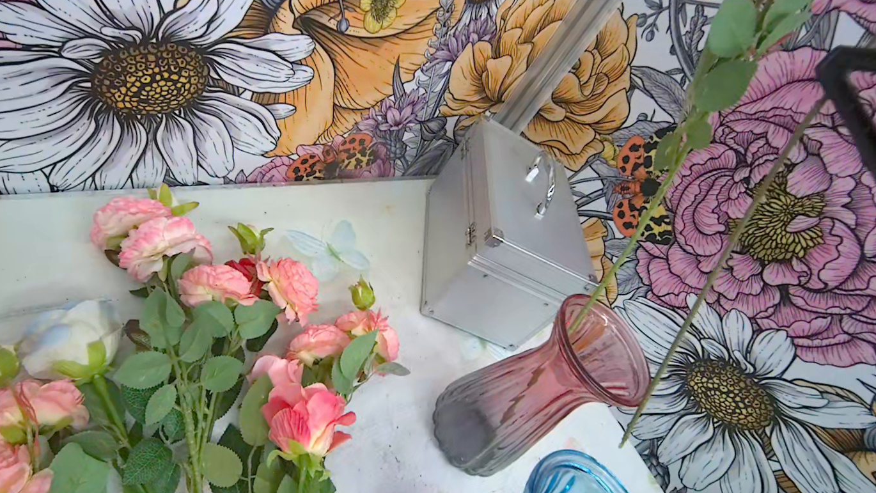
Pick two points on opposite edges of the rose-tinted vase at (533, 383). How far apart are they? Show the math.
Physical size: about 22.5 cm
Edges: (434, 431), (634, 336)
Apparent size = sqrt((634 - 434)^2 + (431 - 336)^2) = 221 px
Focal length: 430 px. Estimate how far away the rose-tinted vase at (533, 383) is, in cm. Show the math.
Depth = focal length * physical size / apparent size = 430 * 22.5 / 221 = 43.8 cm
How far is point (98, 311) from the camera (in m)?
0.35
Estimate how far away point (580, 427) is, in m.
0.62
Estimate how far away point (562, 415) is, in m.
0.40
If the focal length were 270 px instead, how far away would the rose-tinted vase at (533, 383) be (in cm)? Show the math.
Depth = focal length * physical size / apparent size = 270 * 22.5 / 221 = 27.5 cm
